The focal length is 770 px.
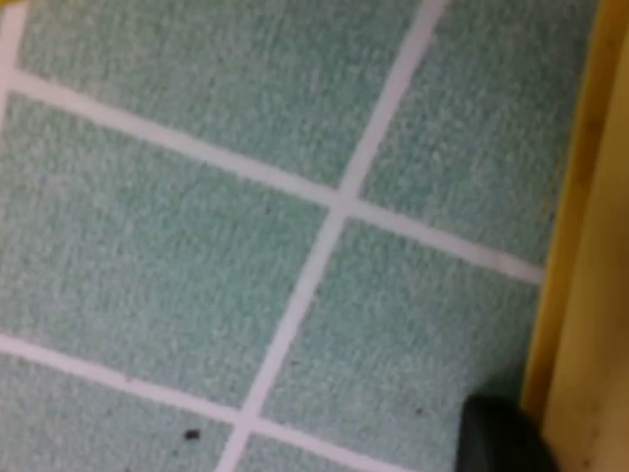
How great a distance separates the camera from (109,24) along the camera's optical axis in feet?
0.321

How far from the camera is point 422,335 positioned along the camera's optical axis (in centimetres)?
11.6

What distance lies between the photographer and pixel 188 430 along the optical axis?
12.3 cm

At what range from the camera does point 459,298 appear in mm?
114

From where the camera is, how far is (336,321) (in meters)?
0.115

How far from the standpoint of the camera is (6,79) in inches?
3.95

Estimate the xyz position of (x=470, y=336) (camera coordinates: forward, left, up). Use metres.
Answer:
(0.116, -0.023, -0.015)

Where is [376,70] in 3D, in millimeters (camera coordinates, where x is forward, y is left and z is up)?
(100, -8, 21)

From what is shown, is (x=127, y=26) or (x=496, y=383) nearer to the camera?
(x=127, y=26)

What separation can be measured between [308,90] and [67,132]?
0.107 feet

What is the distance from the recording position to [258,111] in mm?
102

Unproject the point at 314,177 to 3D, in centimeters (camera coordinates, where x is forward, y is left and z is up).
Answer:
(10.6, 0.0, 0.8)

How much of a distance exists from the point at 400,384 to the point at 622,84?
54 millimetres

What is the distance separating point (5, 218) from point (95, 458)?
4.3 cm

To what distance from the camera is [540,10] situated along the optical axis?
0.098m

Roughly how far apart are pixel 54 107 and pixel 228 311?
1.48 inches

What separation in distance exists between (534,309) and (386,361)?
0.023 meters

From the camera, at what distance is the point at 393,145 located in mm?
104

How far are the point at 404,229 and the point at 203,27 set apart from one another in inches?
1.52
